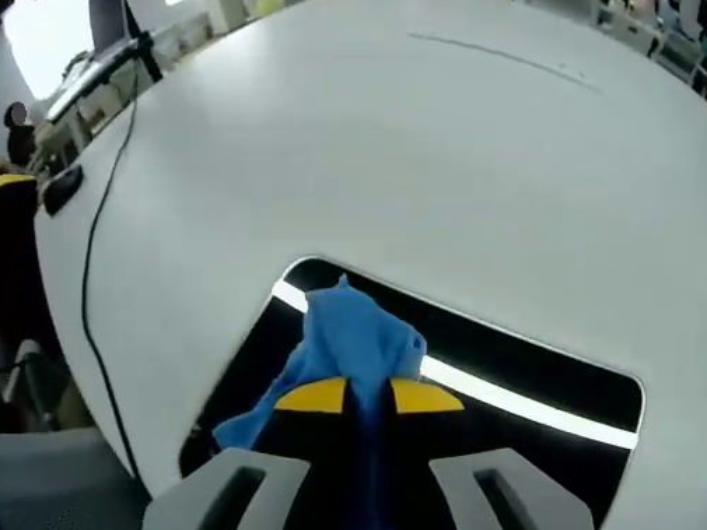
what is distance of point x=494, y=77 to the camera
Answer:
25.5 cm
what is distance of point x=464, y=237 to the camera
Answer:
16.5 cm
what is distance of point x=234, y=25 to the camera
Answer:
292.8 cm
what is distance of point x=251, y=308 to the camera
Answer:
16.1 cm
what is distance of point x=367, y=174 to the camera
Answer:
19.8 cm
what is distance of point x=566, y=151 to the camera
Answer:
19.0 cm
